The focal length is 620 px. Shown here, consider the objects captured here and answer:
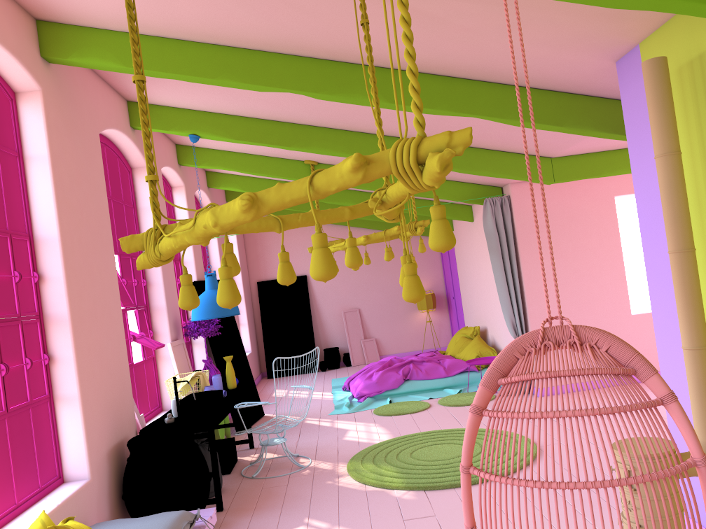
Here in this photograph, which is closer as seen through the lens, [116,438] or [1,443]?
[1,443]

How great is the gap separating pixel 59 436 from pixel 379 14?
12.1 ft

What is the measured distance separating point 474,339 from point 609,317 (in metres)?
2.56

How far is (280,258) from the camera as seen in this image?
10.5ft

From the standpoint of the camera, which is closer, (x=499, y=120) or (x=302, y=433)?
(x=499, y=120)

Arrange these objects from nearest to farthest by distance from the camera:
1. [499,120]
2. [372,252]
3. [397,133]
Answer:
[499,120] < [397,133] < [372,252]

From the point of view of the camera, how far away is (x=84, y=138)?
530 cm

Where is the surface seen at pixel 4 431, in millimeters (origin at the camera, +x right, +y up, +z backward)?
(-2173, -1042, -3866)

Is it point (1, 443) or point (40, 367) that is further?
point (40, 367)

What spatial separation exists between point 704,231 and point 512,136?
3023 mm

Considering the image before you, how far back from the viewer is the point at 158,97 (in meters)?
6.39

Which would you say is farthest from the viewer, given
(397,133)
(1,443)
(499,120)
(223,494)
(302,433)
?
(302,433)

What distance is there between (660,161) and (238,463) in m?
5.56

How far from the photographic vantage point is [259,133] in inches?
264

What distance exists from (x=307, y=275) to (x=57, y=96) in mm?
9733

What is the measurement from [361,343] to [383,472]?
8.36 m

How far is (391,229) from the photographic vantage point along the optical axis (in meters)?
7.77

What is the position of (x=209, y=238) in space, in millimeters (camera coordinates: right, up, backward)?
(-618, 113, -2671)

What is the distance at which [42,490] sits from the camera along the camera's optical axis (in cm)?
420

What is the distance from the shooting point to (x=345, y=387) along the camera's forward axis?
10812mm

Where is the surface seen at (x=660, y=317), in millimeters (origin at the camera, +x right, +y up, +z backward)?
(1954, -337, -3944)

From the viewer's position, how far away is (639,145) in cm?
393

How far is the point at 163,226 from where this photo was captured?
313 centimetres
